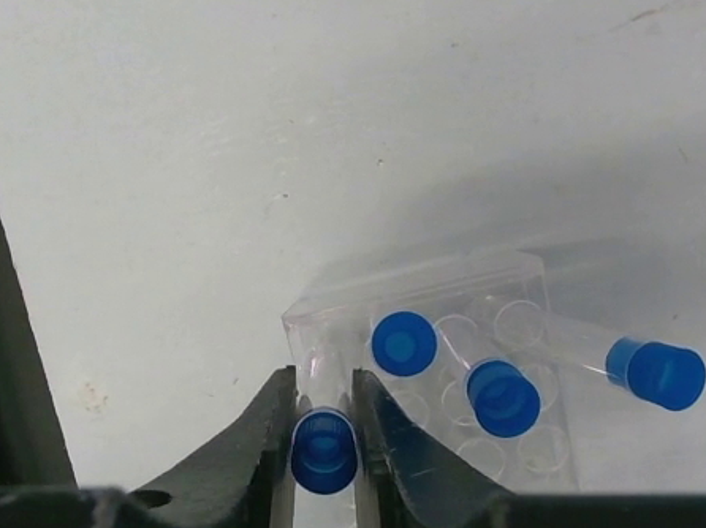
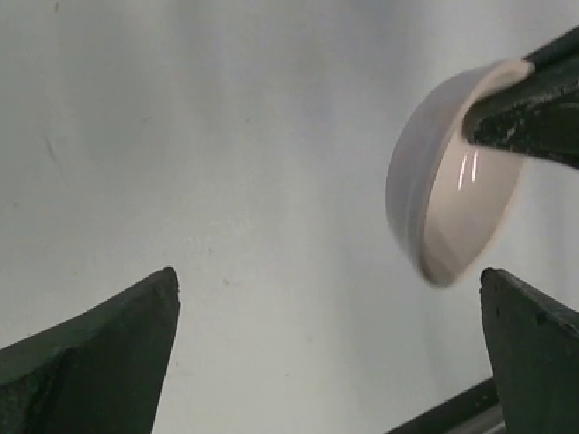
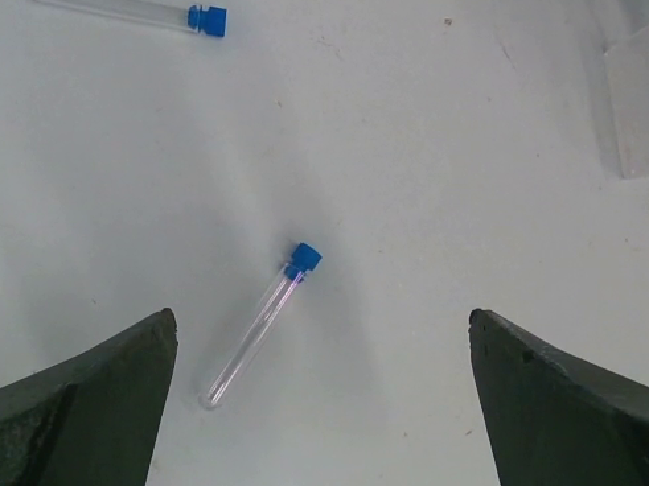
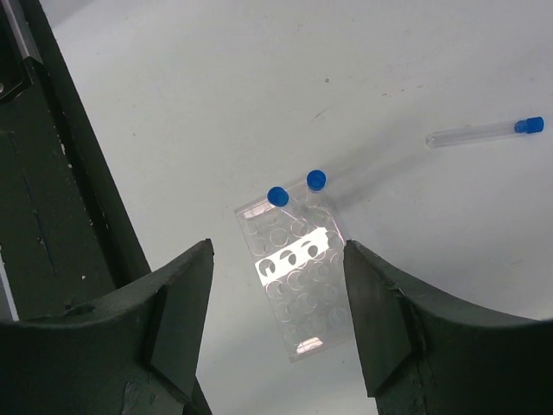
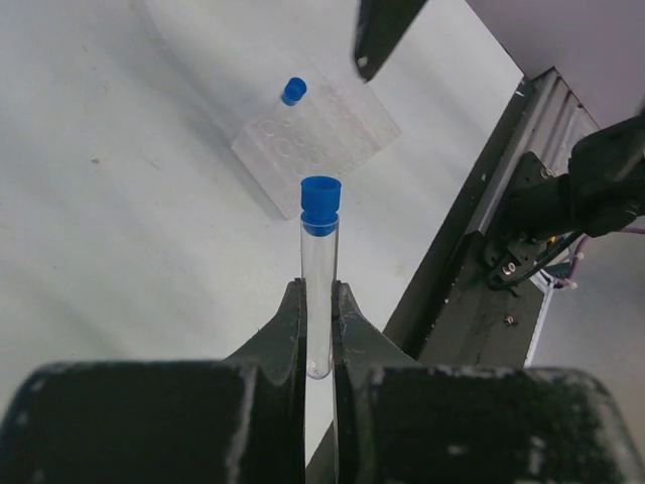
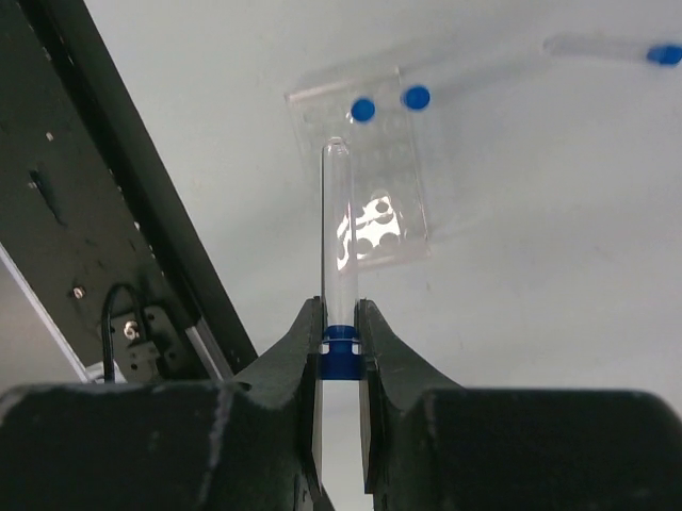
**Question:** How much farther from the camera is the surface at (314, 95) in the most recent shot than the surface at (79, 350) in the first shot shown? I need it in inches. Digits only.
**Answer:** 3.2

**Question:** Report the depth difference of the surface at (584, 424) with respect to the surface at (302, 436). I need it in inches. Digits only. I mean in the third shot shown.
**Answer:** -6.3

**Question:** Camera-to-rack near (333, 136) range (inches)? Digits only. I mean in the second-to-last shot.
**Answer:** 14.5

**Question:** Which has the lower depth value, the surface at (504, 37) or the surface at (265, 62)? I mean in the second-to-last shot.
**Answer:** surface at (265, 62)

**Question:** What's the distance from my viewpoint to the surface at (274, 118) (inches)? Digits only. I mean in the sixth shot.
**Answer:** 12.0

